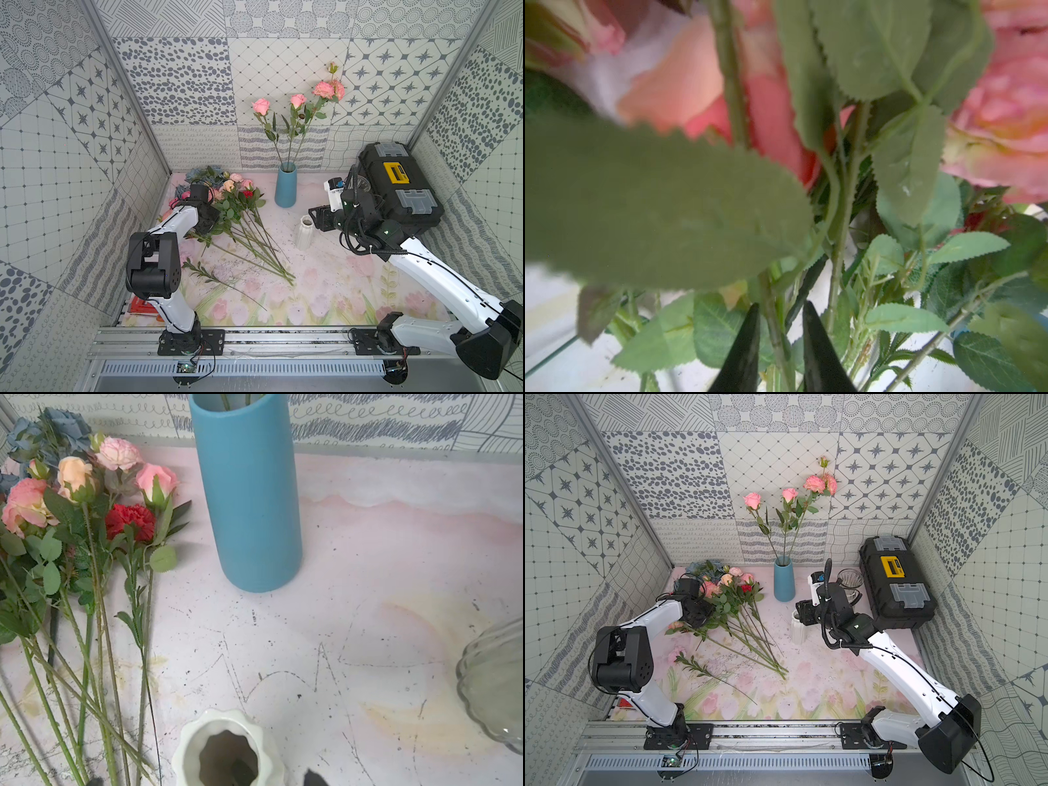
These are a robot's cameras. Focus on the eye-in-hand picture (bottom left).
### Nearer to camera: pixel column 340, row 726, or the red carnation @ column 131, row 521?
Pixel column 340, row 726

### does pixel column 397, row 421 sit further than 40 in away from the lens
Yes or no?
No

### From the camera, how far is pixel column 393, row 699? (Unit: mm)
About 353 mm

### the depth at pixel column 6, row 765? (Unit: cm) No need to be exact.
About 34 cm

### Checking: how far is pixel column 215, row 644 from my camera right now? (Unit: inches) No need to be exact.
About 15 in

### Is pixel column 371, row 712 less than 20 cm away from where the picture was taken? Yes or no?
No

